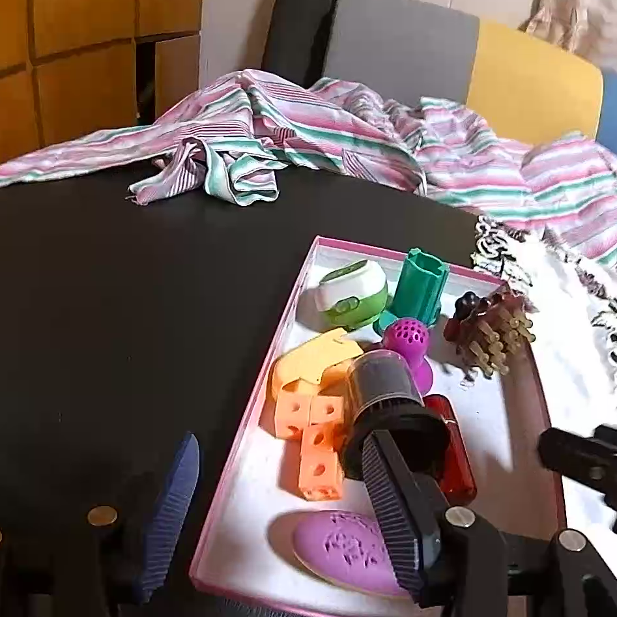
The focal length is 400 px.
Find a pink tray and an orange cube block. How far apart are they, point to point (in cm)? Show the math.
Pink tray: at (243, 554), depth ≈ 17.9 cm
Orange cube block: at (290, 407), depth ≈ 22.6 cm
Gap across the image ≈ 7.3 cm
Depth gap = 22.6 - 17.9 = 4.7 cm
Straight-line distance = √(gap across the image² + depth gap²) = √(7.3² + 4.7²) = 8.7 cm
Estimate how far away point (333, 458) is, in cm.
20.6
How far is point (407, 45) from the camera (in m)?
0.78
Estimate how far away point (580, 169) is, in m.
0.63
